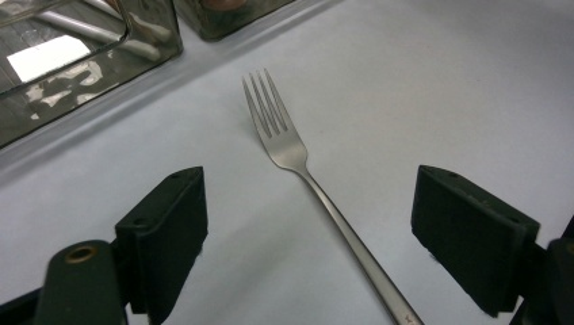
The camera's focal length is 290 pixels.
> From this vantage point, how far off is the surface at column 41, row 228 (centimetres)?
14.8
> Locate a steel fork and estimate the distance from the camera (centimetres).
column 291, row 145, 18.5 centimeters
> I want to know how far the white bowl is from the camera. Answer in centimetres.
can't see any white bowl
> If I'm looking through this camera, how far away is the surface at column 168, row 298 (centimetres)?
7.1
